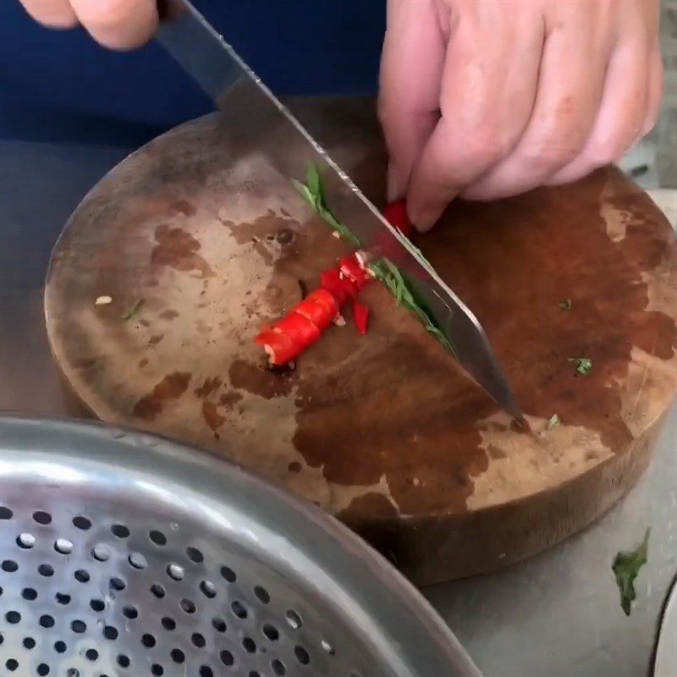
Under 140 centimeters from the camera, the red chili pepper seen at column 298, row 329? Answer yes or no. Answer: Yes
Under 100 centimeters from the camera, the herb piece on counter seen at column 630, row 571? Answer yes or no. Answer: Yes
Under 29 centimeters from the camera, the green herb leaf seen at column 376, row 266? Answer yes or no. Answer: No
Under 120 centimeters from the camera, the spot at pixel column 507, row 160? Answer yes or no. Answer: Yes
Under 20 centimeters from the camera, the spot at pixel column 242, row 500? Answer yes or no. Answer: No
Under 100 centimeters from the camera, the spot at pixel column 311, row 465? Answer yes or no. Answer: Yes
